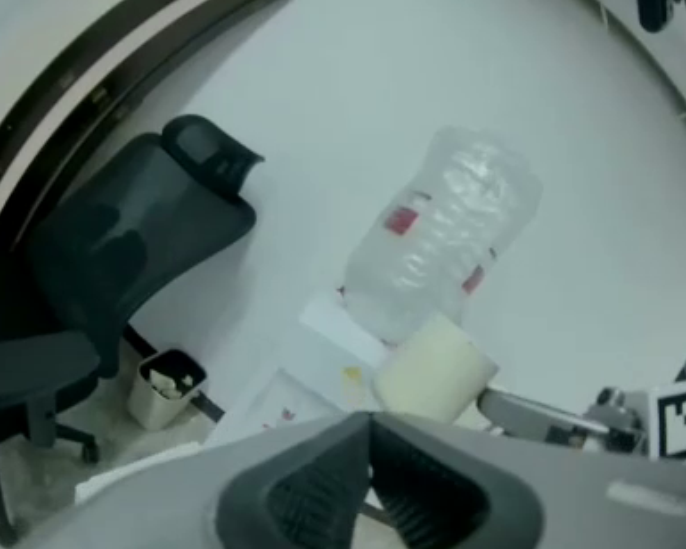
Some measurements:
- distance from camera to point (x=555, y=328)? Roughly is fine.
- approx. 835mm
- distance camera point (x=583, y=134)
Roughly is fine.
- approx. 767mm
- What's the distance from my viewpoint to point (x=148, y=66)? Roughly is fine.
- approx. 626mm
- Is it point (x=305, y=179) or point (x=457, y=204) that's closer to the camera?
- point (x=457, y=204)
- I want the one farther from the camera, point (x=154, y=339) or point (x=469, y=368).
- point (x=154, y=339)
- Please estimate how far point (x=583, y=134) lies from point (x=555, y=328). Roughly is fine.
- approx. 786mm
